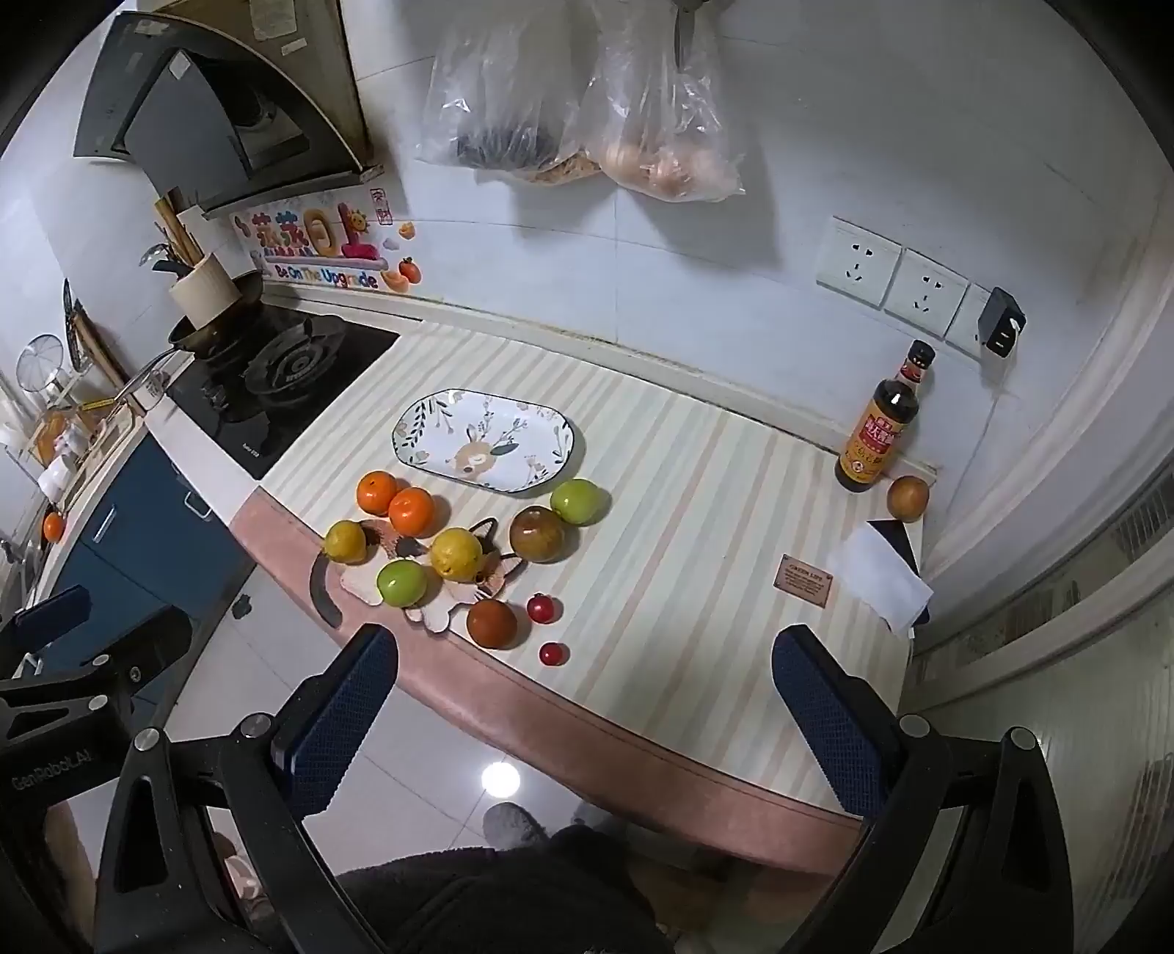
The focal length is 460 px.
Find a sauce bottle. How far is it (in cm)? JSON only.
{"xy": [894, 405], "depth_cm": 44.8}
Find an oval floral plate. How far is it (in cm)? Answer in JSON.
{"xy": [507, 445], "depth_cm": 63.6}
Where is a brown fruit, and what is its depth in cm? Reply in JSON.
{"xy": [491, 624], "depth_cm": 45.4}
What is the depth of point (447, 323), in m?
0.82
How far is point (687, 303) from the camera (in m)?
0.57
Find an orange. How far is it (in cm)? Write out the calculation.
Location: (413, 508)
Endpoints: (411, 487), (411, 536)
Size in pixels = 536 - 487 = 49 px
Actual size ≈ 6.1 cm
Distance = focal length × actual size / size in pixels = 460 × 6.1 / 49 = 57.3 cm
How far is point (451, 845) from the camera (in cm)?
92.8
